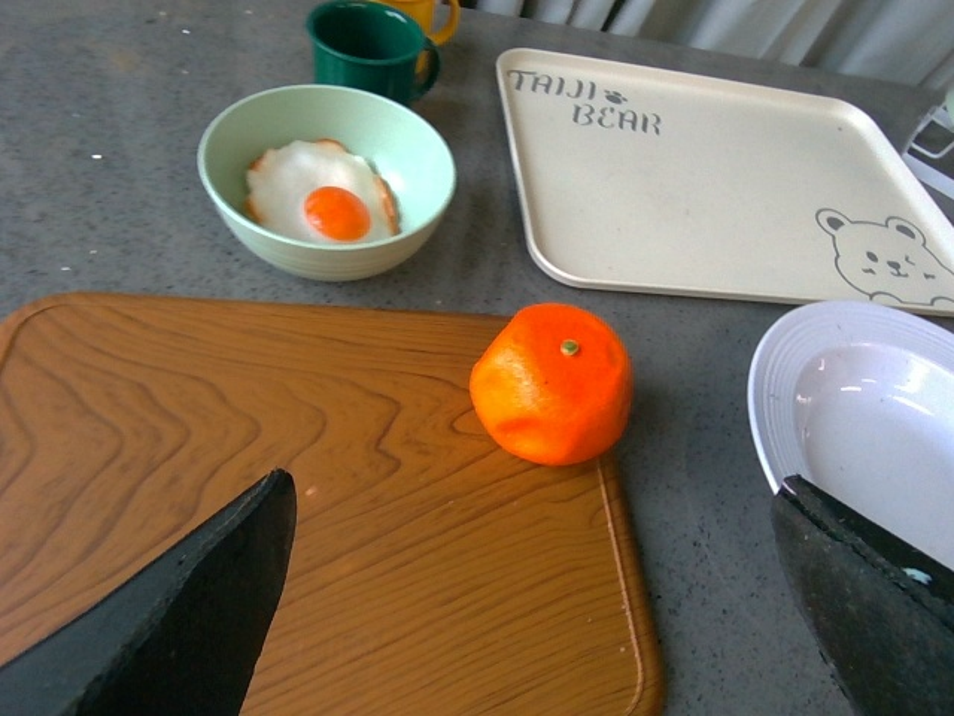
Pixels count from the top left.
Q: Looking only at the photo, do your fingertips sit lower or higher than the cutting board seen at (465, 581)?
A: higher
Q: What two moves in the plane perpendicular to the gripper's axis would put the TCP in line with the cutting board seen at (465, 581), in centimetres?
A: left 1.3 centimeters, down 13.2 centimeters
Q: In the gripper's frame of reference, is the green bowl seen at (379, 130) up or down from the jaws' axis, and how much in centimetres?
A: up 1.4 centimeters
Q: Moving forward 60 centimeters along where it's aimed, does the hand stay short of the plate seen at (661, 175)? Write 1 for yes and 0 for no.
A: 0
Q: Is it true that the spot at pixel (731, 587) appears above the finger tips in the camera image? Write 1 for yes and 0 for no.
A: 0
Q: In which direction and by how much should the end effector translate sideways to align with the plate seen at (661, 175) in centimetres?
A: right 13.4 centimeters
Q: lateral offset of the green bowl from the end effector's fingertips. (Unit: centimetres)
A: left 6.6 centimeters
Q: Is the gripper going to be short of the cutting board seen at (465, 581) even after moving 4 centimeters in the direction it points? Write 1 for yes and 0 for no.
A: 1
